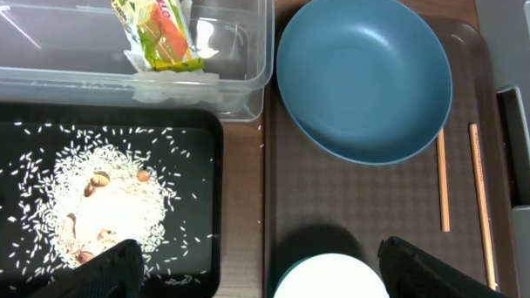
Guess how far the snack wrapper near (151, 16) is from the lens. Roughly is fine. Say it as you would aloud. twenty-five centimetres
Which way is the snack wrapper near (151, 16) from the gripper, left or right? left
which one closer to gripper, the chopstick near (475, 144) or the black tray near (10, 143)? the black tray
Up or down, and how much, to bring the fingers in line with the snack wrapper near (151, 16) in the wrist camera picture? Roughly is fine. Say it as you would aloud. up seven centimetres
